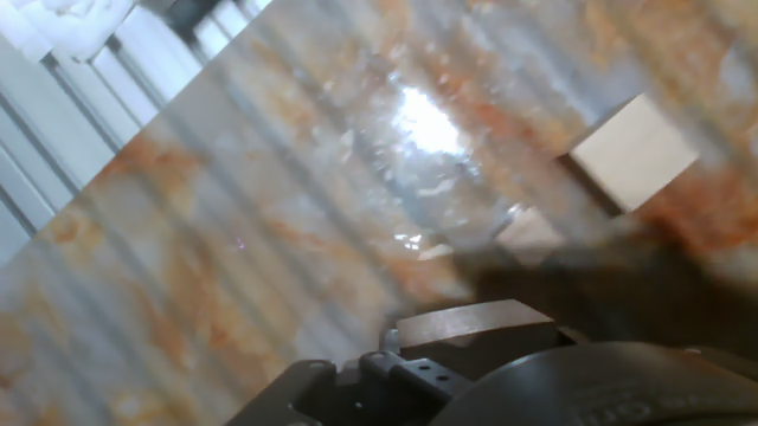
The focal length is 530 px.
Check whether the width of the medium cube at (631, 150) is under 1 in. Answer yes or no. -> no
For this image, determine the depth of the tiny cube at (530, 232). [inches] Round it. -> The tiny cube at (530, 232) sits about 13 in away.
